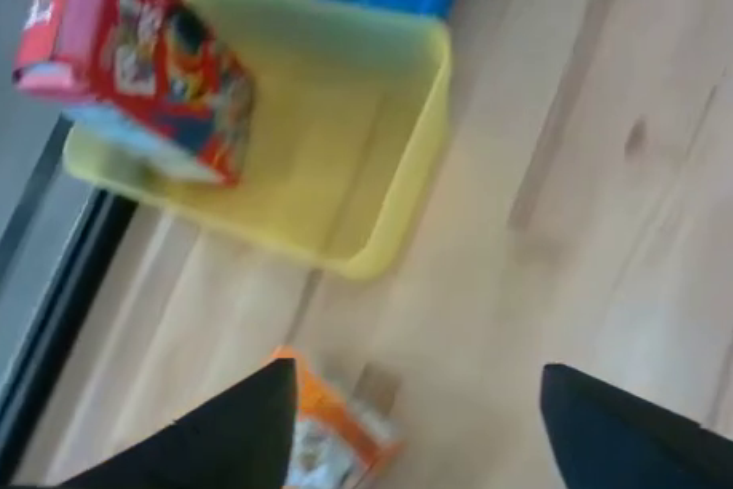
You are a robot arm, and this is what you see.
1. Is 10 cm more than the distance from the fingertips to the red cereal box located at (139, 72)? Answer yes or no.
no
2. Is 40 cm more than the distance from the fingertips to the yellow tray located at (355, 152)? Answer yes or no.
yes
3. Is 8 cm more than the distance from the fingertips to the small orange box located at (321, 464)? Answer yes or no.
no
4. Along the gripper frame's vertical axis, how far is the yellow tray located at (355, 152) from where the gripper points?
up 2.8 cm
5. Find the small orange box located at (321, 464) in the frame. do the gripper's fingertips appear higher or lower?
higher
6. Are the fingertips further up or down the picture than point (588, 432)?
up
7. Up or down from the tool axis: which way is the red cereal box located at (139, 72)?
up
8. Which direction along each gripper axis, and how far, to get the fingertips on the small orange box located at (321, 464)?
left 3.4 cm, down 9.9 cm, forward 9.8 cm
